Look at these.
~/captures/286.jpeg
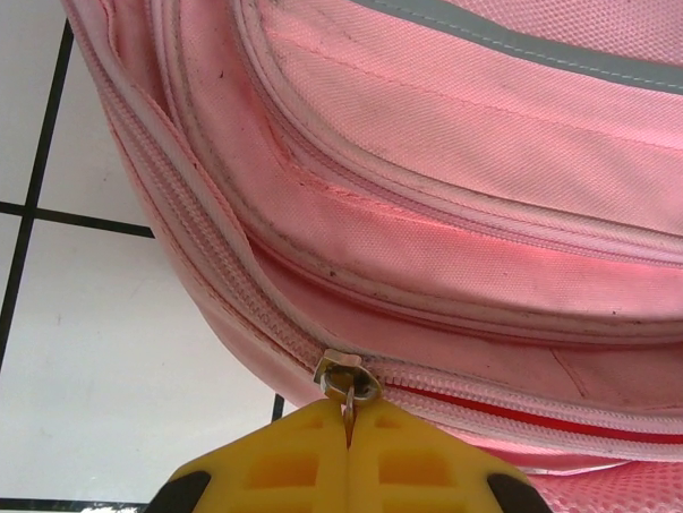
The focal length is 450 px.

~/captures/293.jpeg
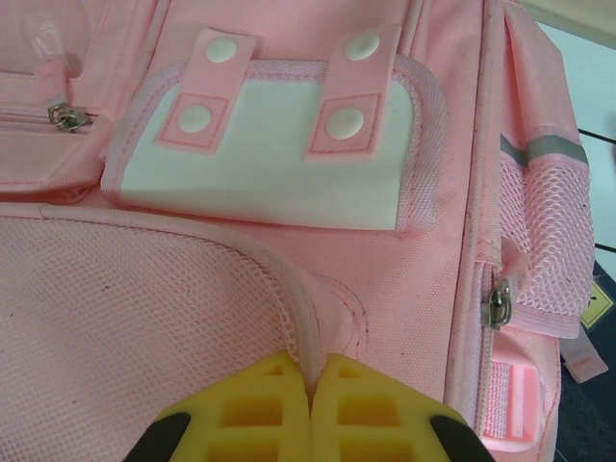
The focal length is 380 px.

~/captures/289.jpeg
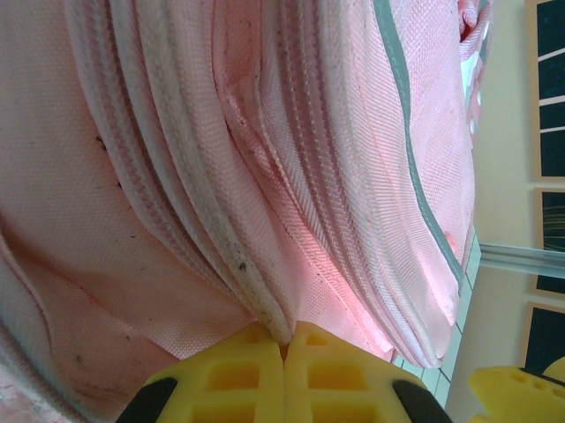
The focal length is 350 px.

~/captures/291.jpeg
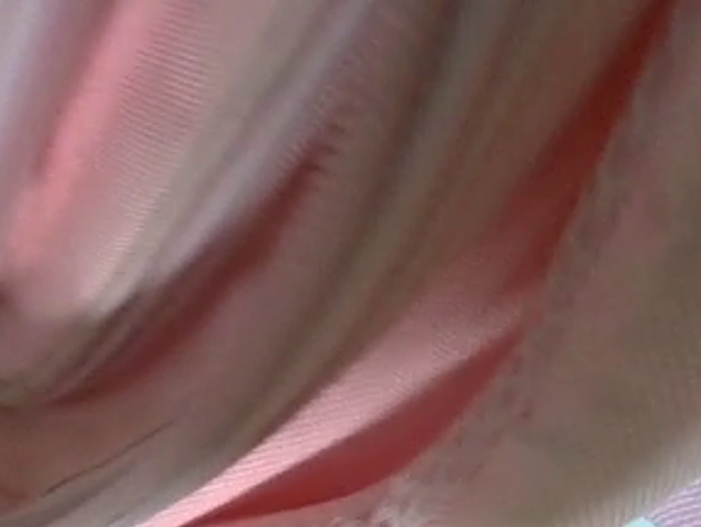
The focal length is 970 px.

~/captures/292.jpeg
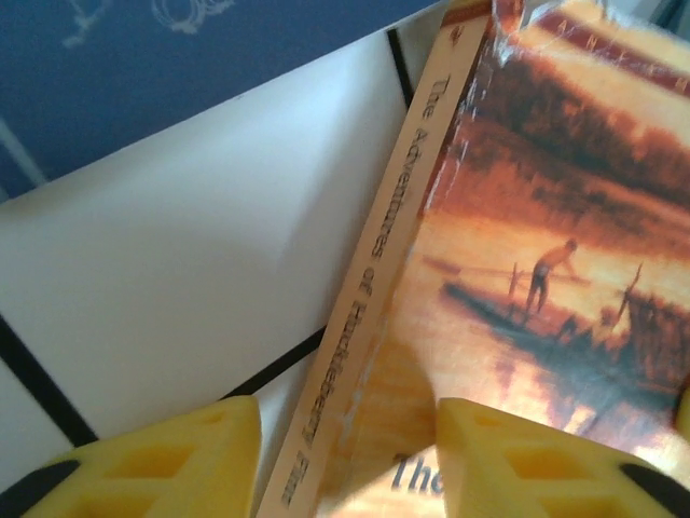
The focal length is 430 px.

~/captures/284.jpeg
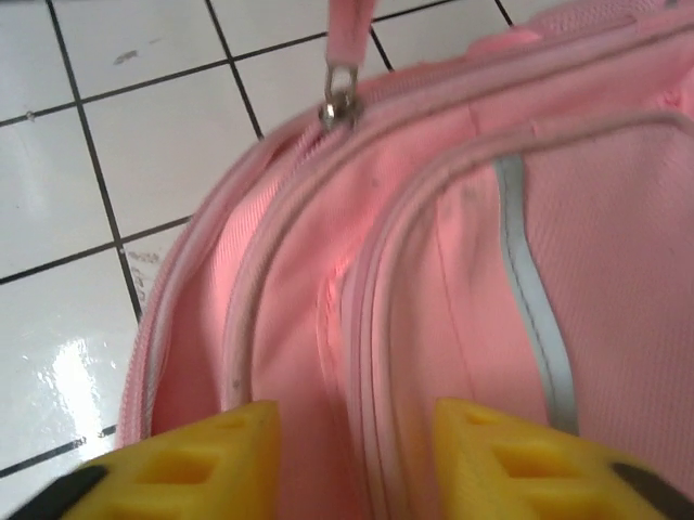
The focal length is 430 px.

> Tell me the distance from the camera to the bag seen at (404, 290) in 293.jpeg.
0.122m
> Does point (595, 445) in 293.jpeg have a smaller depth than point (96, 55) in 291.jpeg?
no
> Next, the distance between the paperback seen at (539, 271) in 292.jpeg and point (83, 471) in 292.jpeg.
0.091m
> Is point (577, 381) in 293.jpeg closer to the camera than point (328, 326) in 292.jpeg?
no
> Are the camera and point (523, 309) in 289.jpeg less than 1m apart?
yes
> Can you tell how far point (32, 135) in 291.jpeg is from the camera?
0.152m
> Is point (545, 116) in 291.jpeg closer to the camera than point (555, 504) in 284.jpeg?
no
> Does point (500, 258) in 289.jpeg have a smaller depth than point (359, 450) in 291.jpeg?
no
